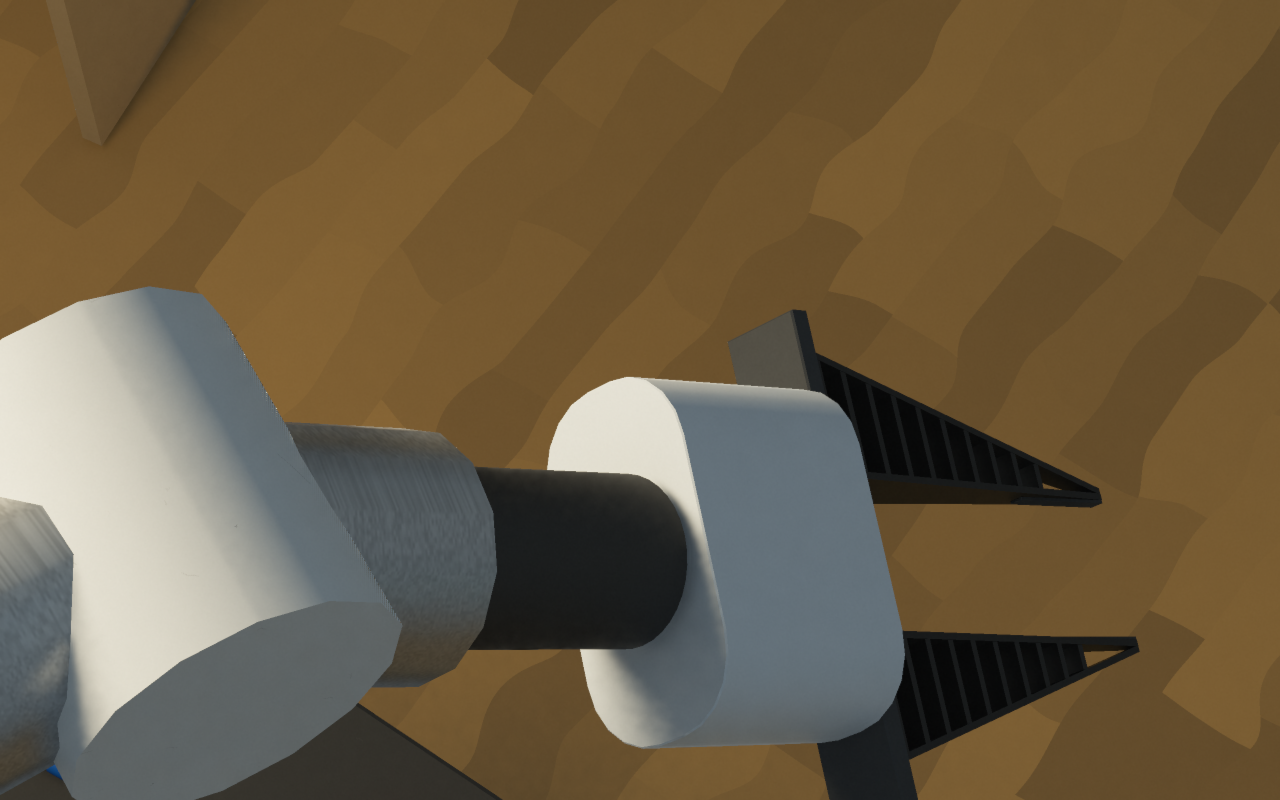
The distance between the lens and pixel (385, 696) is 2.1 m.
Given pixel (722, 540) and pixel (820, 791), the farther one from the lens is pixel (820, 791).
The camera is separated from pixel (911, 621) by 2.1 m.
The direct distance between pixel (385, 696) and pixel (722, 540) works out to 1.3 m.
